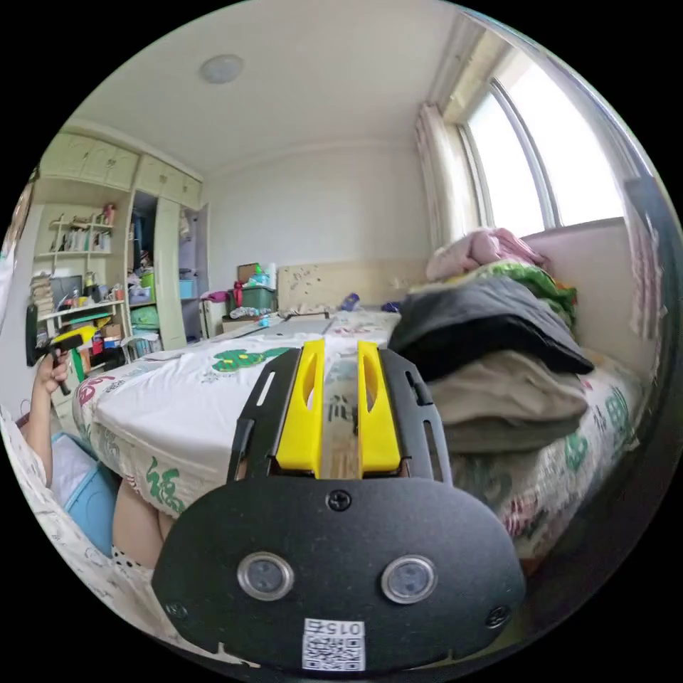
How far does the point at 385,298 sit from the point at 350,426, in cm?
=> about 263.7 centimetres
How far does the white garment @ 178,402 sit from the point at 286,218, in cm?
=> about 310.0 centimetres
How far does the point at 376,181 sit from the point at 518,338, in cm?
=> about 342.5 centimetres
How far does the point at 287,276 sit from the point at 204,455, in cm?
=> about 283.8 centimetres
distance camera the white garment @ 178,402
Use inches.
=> about 14.0 inches
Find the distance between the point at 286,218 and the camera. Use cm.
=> about 262.4 centimetres
